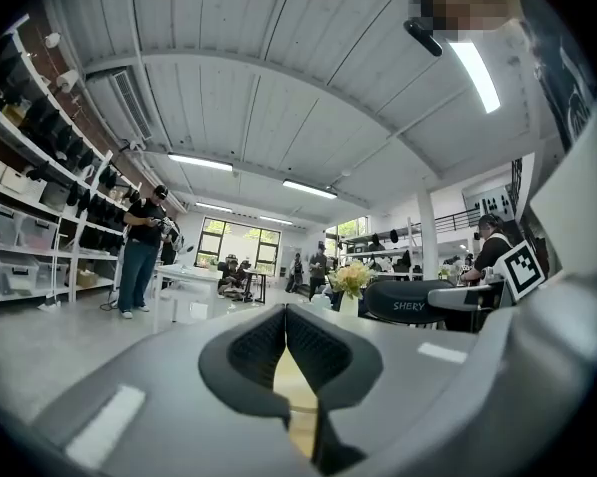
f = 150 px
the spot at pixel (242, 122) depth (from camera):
1.84 metres
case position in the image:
(408, 301)
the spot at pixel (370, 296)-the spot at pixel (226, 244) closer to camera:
The spot at pixel (370, 296)
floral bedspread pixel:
Floral bedspread not visible
